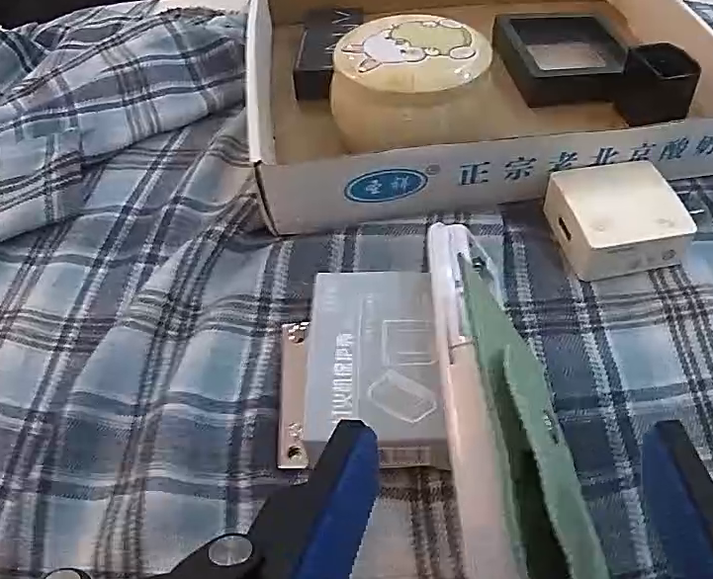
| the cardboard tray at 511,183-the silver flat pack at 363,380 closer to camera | the silver flat pack |
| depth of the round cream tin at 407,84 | 22.9cm |
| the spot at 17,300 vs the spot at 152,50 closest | the spot at 17,300 |
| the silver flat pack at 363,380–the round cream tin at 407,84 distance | 11.9cm |
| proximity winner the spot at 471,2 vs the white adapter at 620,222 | the white adapter at 620,222 |
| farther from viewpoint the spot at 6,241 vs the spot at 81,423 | the spot at 6,241 |
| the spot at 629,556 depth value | 15.3cm |
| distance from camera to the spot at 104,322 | 22.8cm |
